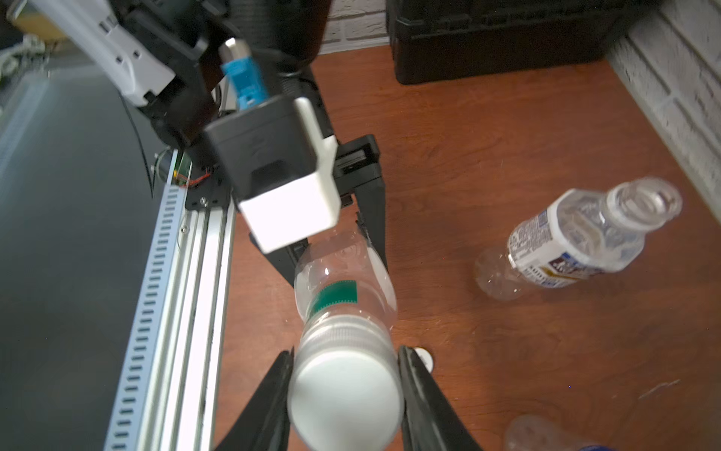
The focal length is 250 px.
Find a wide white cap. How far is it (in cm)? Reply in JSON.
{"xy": [346, 404], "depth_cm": 7.8}
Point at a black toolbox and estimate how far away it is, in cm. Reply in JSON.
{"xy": [451, 38], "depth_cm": 40.6}
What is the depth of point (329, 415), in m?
0.078
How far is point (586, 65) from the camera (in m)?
0.472
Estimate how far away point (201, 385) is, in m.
0.325
